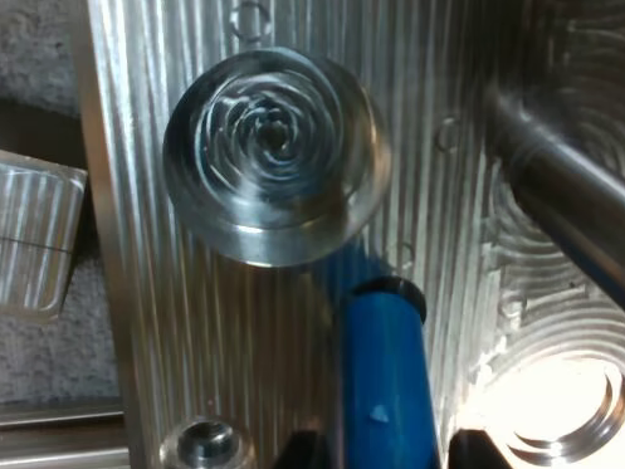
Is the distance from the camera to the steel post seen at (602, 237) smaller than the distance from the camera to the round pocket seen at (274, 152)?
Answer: yes
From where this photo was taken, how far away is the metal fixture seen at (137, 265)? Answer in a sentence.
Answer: From the viewpoint of this photo, the metal fixture seen at (137, 265) is 14.5 centimetres away.
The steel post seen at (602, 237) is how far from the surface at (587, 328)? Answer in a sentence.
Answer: The straight-line distance between the surface at (587, 328) and the steel post seen at (602, 237) is 5.2 centimetres.
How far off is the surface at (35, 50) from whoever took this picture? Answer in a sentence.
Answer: Relative to the camera, the surface at (35, 50) sits at a depth of 18.0 centimetres.
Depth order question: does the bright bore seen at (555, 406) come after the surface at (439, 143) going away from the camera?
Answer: yes
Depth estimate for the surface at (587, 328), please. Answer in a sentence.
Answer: The z-distance from the camera to the surface at (587, 328) is 16.6 centimetres.
